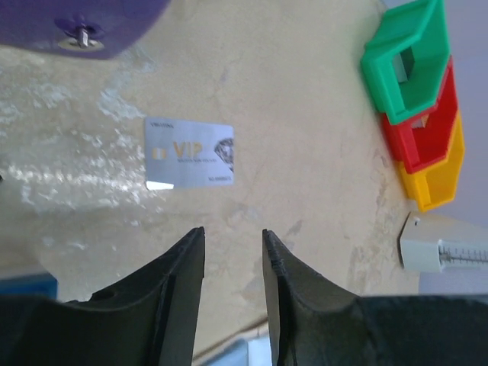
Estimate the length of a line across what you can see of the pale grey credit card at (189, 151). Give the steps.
Physical size ~ 5.4 cm
Opposite edges: (189, 120), (189, 187)
Size in the image = 187 - 120 = 67 px
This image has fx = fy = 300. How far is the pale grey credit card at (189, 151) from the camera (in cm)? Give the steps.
Depth = focal length * physical size / size in the image = 300 * 5.4 / 67 = 24.2 cm
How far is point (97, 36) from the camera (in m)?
0.16
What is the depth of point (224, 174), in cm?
26.9
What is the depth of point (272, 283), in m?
0.09
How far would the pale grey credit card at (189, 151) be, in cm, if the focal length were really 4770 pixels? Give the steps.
Depth = focal length * physical size / size in the image = 4770 * 5.4 / 67 = 384.4 cm
